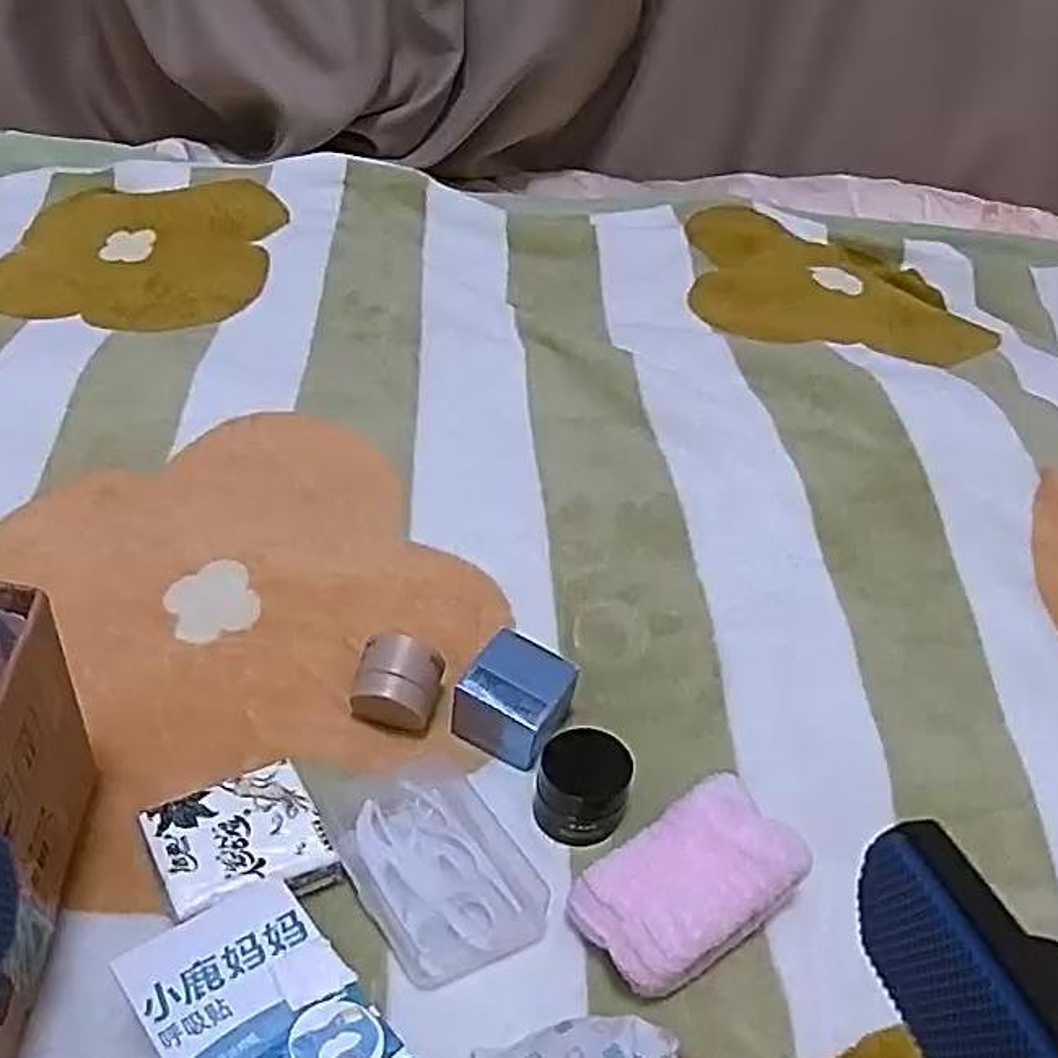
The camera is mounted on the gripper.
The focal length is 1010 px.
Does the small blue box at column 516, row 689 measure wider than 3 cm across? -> Yes
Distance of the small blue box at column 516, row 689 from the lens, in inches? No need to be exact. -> It's 15 in away.
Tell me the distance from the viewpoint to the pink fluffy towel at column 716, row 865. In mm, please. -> It's roughly 322 mm from the lens.
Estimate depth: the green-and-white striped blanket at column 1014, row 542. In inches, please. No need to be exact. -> Roughly 18 in.
